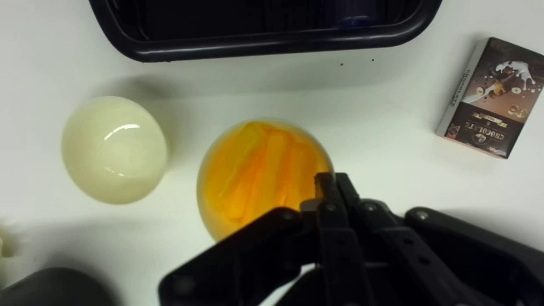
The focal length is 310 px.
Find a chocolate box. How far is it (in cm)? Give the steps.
Location: (499, 89)
Opposite edges: (472, 146), (519, 46)
Size in the image = √((519 − 472)² + (146 − 46)²) = 110 px
Physical size ≈ 7.6 cm
Depth = focal length × physical size / size in the image = 310 × 7.6 / 110 = 21.4 cm
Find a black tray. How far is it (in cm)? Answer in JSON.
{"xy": [157, 30], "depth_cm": 24.7}
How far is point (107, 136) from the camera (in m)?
0.248
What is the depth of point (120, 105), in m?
0.233
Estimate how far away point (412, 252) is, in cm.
9.3
